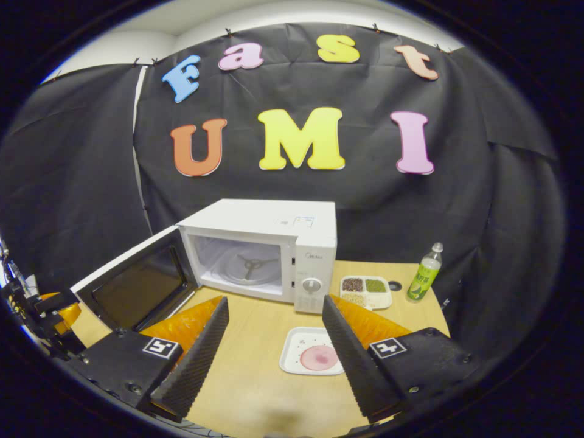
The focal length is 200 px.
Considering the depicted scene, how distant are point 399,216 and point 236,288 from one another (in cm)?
71.1

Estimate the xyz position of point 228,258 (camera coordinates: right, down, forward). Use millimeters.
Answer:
(-225, 162, 655)

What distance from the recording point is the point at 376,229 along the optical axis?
2.615ft

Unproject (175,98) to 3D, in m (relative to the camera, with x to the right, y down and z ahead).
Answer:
(-0.585, -0.739, 0.693)

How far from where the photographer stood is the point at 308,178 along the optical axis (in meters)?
0.80

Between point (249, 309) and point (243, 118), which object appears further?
point (243, 118)

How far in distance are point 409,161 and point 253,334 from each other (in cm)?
87.1

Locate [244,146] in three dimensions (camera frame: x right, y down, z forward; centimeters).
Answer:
(-19.3, -34.5, 74.8)

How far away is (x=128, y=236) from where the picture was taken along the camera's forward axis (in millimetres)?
731

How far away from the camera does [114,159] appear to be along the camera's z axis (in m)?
0.60

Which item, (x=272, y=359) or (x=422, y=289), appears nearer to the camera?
(x=272, y=359)

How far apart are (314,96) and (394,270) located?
86.3 centimetres

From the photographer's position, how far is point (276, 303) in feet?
1.68

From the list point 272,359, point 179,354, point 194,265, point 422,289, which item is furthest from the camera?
point 194,265

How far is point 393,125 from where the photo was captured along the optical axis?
2.098 feet

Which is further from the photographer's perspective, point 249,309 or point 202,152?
point 202,152

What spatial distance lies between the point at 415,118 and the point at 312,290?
83.8 cm

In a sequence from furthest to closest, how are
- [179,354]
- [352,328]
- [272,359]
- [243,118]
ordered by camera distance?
[243,118] > [272,359] > [352,328] > [179,354]

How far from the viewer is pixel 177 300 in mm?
450

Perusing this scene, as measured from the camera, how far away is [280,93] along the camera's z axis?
2.237 ft

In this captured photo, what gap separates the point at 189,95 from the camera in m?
0.69

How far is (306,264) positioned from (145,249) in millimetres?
384

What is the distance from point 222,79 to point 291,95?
34.2 cm
